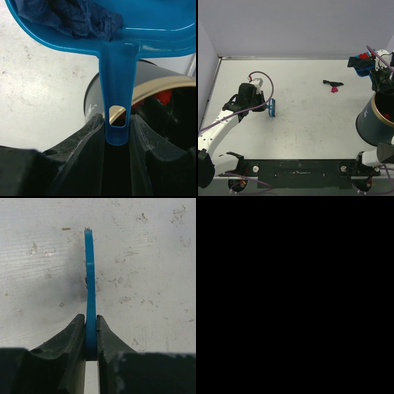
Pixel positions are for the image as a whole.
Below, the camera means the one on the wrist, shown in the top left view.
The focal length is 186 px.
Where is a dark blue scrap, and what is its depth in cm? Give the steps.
Position in the image: (69, 13)
Edge pixels: (15, 10), (122, 17)
Size in pixels = sqrt((122 - 15)**2 + (17 - 10)**2) = 107 px
True size ~ 5.7 cm
Distance from the camera = focal length * true size / size in pixels = 186 * 5.7 / 107 = 9.9 cm
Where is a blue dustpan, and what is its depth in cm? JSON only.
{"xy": [163, 17], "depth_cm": 11.0}
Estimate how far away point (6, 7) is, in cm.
37.3
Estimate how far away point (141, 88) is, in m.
0.191
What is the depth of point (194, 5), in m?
0.105
